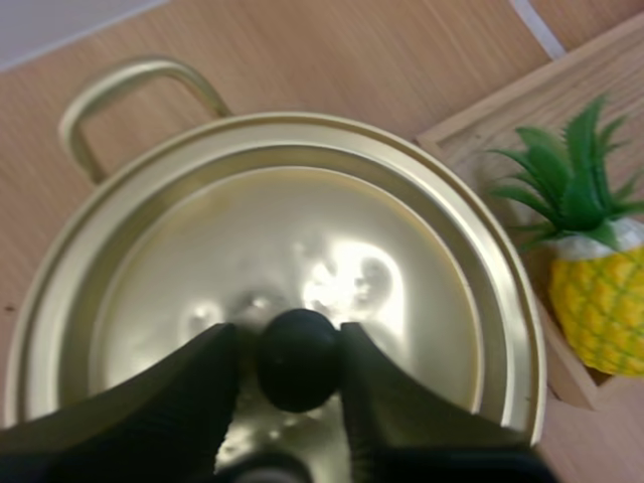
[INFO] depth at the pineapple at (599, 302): 0.169 m
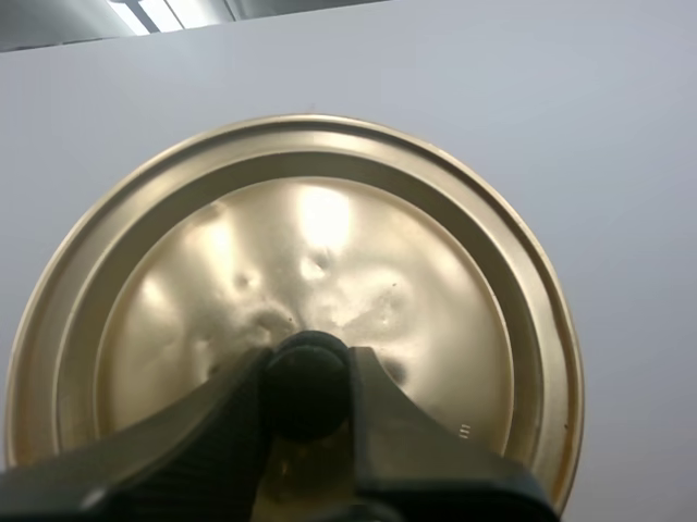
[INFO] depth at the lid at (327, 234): 0.155 m
